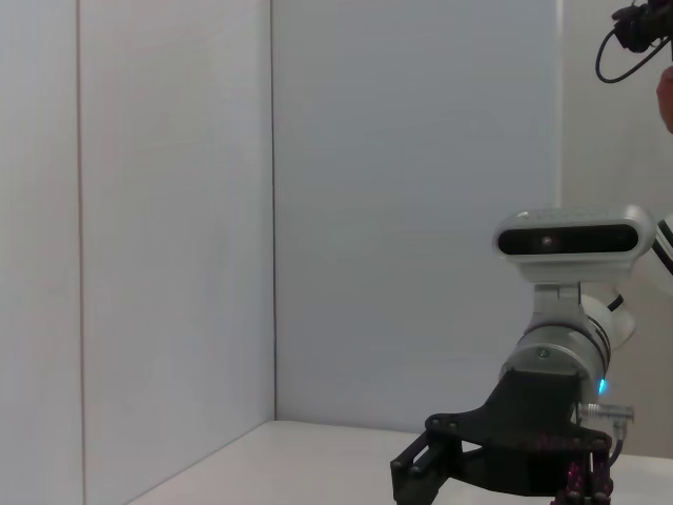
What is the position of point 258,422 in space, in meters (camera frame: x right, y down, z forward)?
(-0.096, 0.225, 0.866)

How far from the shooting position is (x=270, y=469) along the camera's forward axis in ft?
2.40

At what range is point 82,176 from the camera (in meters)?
0.56

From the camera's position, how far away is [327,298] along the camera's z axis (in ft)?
2.85

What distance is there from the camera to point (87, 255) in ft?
1.88

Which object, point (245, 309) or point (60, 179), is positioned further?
point (245, 309)

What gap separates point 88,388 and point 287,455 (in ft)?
0.93

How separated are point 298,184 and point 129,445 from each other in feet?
1.34

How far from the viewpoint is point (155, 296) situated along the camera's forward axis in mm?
659

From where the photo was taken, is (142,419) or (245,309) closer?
(142,419)

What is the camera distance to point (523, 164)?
775mm

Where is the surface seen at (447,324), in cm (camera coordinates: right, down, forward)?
(15.1, 8.9, 82.1)

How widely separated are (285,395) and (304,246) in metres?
0.21

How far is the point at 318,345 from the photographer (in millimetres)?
879

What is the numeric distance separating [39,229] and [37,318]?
0.234 ft

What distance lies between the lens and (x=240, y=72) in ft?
2.69

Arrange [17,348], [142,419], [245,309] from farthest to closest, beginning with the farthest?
[245,309] > [142,419] > [17,348]

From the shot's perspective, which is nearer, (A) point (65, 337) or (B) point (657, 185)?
(A) point (65, 337)

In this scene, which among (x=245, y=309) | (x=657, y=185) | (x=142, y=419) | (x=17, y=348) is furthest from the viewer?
(x=657, y=185)

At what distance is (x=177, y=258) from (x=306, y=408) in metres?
0.32

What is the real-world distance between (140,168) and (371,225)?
1.051 ft

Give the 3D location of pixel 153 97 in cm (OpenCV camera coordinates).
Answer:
(-18.0, -16.1, 65.7)

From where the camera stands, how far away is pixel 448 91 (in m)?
0.80
